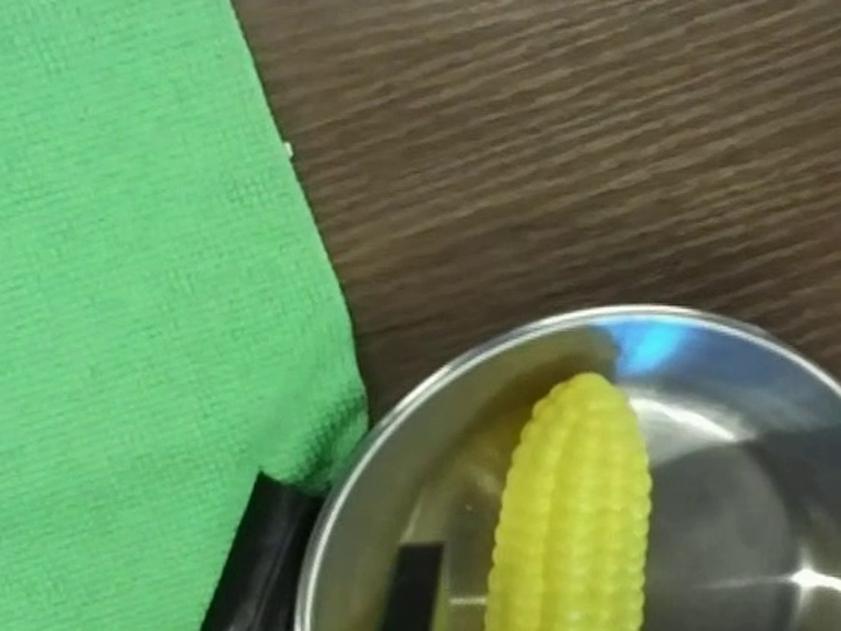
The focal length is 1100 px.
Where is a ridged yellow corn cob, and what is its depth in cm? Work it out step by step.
Position in the image: (567, 556)
Edges: (492, 565), (642, 580)
Apparent size = √((642 - 492)² + (580 - 565)²) = 151 px
True size ≈ 2.9 cm
Distance from the camera = focal length × true size / apparent size = 1100 × 2.9 / 151 = 21.1 cm
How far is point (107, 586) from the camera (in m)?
0.24
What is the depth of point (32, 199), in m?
0.22
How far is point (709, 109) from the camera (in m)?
0.23
